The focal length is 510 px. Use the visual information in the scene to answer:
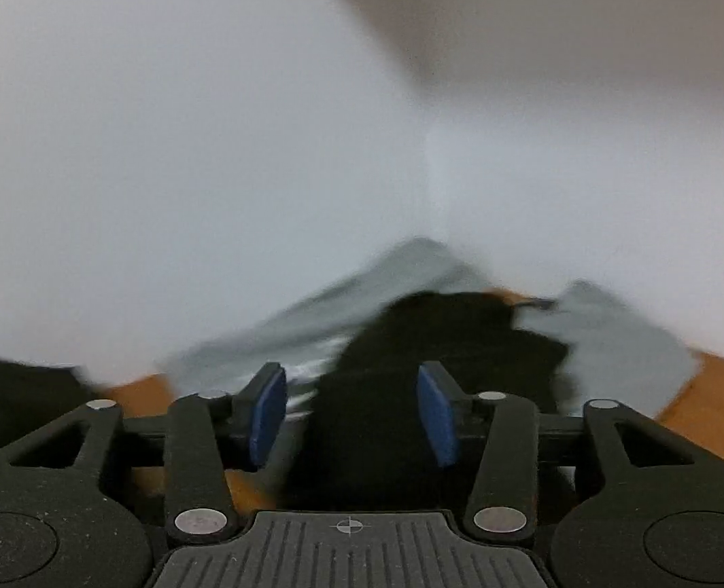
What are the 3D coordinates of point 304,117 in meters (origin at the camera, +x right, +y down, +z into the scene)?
(-0.059, -0.179, 0.492)

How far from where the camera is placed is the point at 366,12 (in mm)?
494

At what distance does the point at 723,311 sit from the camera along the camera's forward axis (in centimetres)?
34.2

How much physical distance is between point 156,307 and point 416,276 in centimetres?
25.9

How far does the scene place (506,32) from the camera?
1.341ft

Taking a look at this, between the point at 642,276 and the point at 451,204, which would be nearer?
the point at 642,276

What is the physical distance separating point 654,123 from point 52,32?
49.5 centimetres

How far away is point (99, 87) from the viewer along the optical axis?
0.363 m

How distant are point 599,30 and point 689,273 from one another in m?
0.213

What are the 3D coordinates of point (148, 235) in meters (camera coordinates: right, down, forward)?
(-0.191, -0.050, 0.426)

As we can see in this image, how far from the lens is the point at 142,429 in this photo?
3.09 inches

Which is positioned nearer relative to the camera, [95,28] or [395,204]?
[95,28]

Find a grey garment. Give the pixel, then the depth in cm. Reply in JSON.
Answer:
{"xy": [627, 341], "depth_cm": 38.0}

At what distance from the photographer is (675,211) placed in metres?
0.352

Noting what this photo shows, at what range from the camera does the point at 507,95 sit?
44.0 centimetres

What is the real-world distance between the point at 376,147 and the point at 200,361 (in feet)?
0.998

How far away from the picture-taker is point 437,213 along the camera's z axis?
583mm

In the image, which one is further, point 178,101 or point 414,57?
point 414,57
